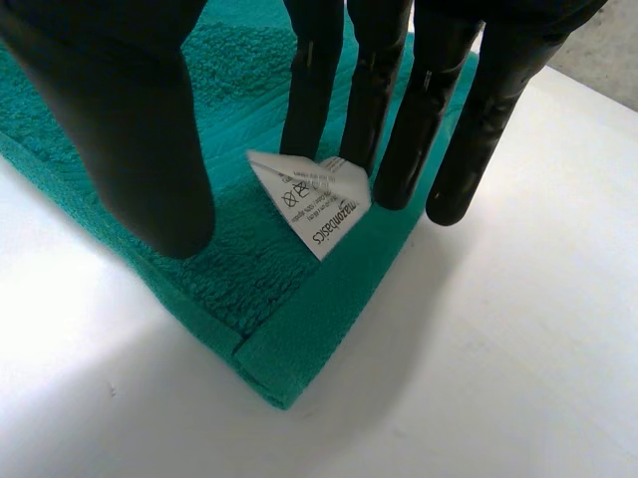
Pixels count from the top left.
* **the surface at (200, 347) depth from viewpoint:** 0.111 m
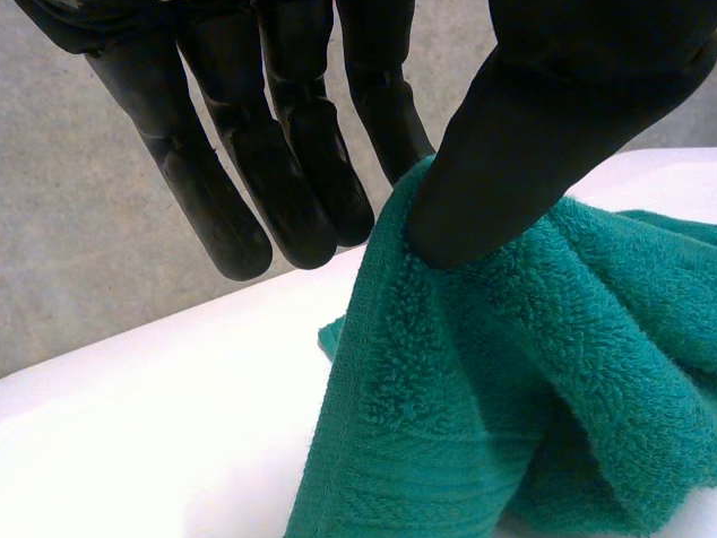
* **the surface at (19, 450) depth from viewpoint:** 0.401 m
